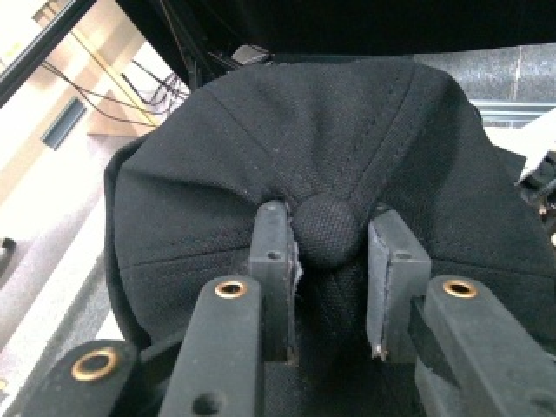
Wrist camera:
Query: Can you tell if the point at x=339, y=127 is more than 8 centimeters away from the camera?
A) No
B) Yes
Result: B
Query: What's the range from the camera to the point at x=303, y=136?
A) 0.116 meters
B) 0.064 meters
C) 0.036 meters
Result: A
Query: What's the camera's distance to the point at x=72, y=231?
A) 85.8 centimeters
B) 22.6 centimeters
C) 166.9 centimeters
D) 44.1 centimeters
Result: C
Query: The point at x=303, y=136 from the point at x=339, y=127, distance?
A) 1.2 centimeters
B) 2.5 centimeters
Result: A
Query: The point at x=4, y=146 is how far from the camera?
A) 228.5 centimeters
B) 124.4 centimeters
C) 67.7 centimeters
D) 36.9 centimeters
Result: B
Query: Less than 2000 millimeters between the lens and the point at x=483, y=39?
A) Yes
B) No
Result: A
